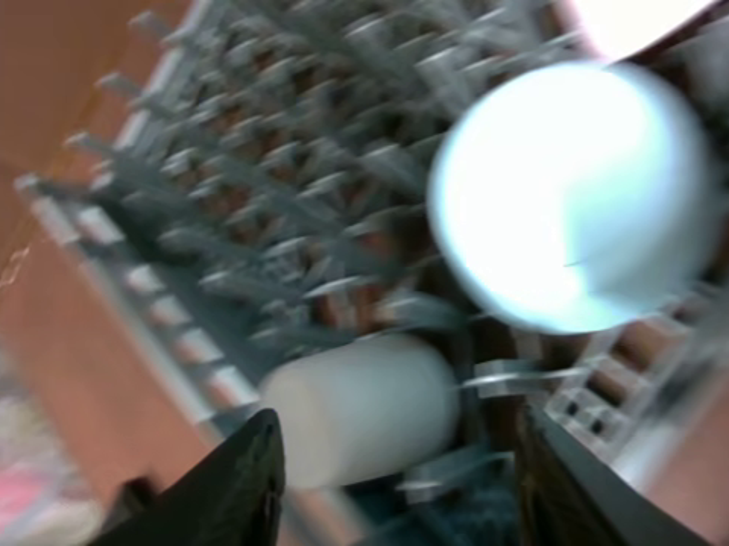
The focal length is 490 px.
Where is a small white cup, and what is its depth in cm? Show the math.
Pixel: (360, 396)
Edges: (345, 348), (384, 476)
Apparent size = √((384 − 345)² + (476 − 348)²) = 134 px
Physical size ≈ 6.1 cm
Distance from the camera = focal length × physical size / apparent size = 490 × 6.1 / 134 = 22.3 cm
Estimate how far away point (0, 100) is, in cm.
51.2
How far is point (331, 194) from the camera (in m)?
0.348
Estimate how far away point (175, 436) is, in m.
0.403
